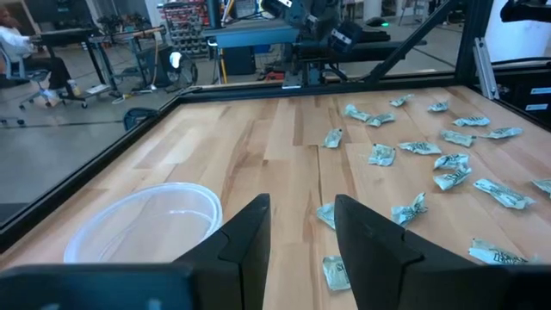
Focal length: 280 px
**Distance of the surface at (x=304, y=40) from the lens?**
The surface at (x=304, y=40) sits 67.7 centimeters from the camera.

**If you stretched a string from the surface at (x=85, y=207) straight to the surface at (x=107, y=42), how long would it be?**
A string stretched from the surface at (x=85, y=207) to the surface at (x=107, y=42) would measure 388.0 centimeters.

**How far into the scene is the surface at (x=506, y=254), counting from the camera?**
The estimated depth of the surface at (x=506, y=254) from the camera is 21.0 centimeters.

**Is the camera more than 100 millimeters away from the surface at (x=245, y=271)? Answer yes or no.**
no

